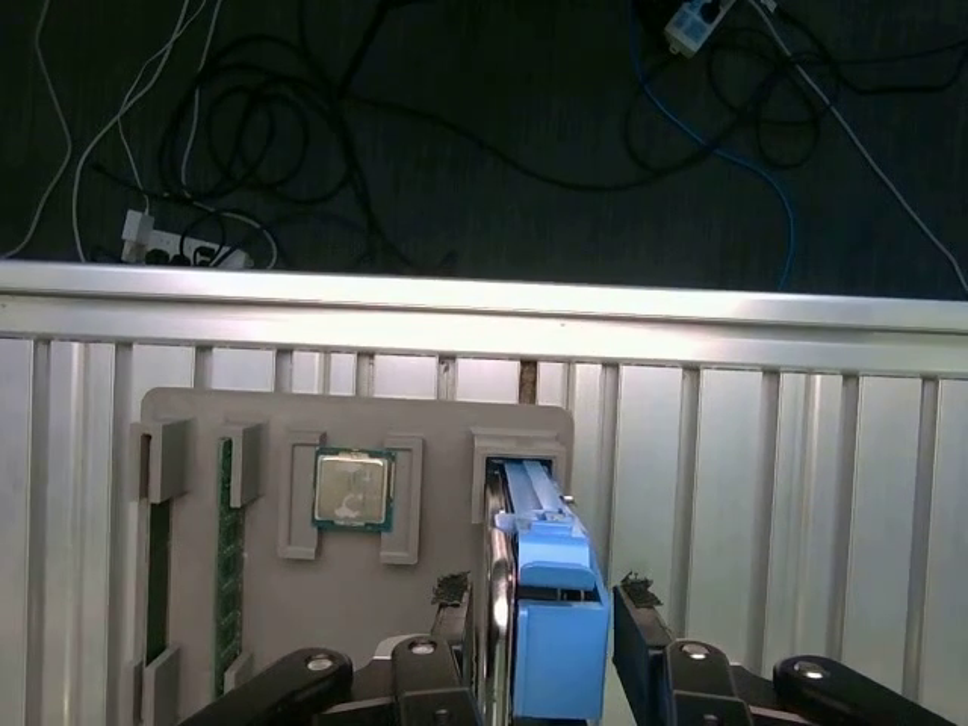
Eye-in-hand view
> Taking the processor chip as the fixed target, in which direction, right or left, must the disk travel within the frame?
Left.
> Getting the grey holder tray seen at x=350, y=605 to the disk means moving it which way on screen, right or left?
Right.
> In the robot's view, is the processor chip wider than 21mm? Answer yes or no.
Yes.
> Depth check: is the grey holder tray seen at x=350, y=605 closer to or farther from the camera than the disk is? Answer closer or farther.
Farther.
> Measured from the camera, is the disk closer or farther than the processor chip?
Closer.
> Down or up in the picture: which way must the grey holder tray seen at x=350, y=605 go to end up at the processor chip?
Up.
